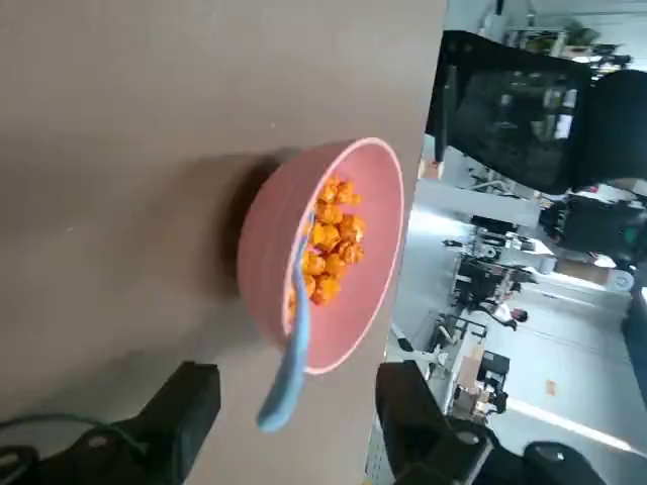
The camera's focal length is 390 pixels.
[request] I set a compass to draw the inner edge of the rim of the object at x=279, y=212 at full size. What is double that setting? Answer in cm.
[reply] About 12.8 cm.
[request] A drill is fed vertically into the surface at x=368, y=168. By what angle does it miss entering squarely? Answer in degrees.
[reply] About 72 deg.
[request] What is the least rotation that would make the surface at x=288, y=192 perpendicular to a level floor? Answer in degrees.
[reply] About 19 deg.
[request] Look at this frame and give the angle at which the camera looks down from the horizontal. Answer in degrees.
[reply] About 27 deg.
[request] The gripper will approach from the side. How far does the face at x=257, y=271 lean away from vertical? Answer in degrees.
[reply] About 20 deg.
